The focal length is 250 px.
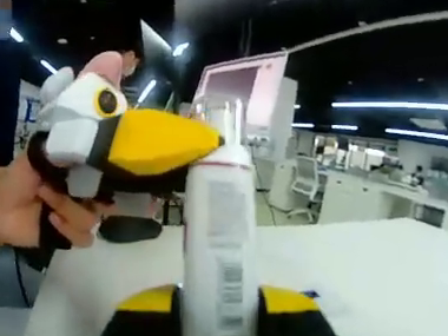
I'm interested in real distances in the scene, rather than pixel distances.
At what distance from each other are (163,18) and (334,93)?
3773 mm

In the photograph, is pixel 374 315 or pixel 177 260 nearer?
pixel 374 315

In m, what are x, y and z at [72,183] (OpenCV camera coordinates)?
(-0.092, 0.008, 0.131)

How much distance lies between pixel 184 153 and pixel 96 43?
5.13 m

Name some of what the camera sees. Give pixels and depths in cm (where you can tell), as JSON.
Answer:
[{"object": "white bottle", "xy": [220, 243], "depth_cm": 9.3}, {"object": "white table", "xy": [408, 290], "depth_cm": 26.2}, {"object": "clear cap", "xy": [220, 119]}]

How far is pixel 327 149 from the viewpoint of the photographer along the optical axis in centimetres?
504.6

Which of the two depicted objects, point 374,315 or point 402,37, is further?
point 402,37

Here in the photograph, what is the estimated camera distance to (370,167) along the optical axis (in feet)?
14.90

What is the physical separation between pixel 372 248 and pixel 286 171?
11.314ft

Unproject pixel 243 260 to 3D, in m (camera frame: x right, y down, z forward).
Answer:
(0.008, 0.036, 0.092)

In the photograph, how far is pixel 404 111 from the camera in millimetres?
4225

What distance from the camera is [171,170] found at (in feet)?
0.36

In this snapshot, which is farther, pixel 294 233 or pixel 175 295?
pixel 294 233

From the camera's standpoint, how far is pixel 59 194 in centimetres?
15.5

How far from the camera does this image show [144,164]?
4.06 inches

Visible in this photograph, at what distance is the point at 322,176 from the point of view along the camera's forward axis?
3.29 metres

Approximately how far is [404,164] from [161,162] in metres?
5.99

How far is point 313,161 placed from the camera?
3.32 metres
